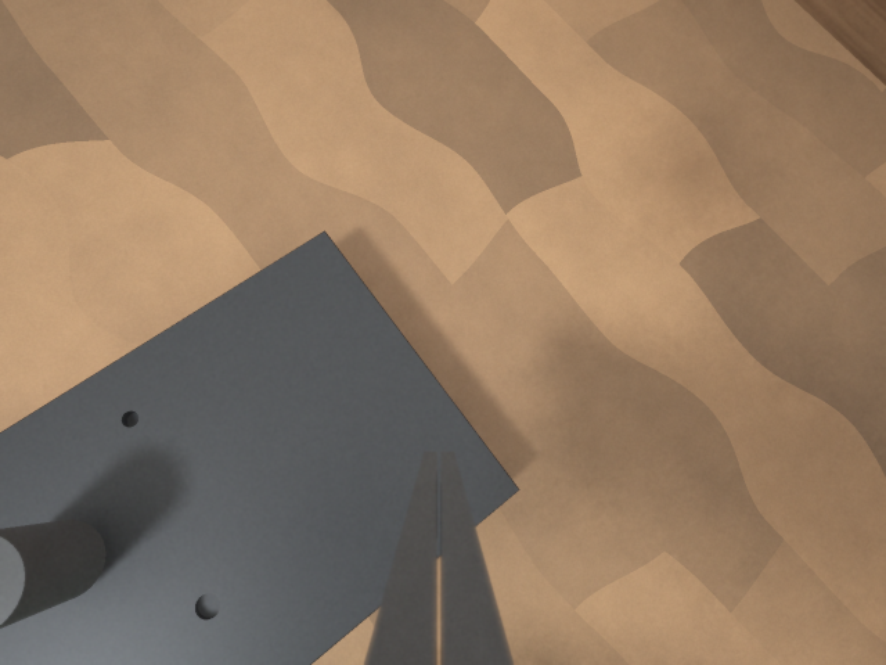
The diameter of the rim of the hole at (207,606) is 0.7 centimeters.
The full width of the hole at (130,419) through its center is 0.5 centimeters.
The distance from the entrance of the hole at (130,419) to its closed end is 0.5 centimeters.
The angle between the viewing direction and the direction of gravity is 16°.
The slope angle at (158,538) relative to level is 0°.
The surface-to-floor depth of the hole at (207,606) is 0.3 centimeters.
